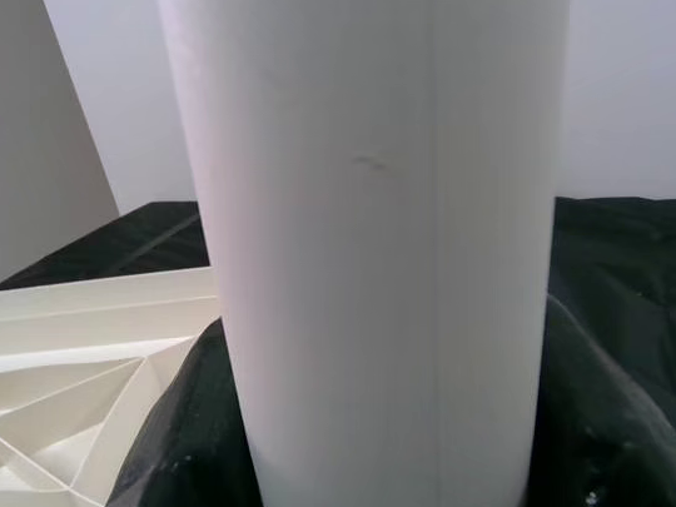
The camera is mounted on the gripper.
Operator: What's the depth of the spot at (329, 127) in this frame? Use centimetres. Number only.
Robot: 5
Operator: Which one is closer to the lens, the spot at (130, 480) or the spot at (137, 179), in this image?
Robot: spot at (130, 480)
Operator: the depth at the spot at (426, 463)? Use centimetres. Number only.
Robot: 5
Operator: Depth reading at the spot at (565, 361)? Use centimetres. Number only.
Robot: 6
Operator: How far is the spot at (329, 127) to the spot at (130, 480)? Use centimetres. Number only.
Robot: 4
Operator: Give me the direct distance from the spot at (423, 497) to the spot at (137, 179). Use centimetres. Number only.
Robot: 87
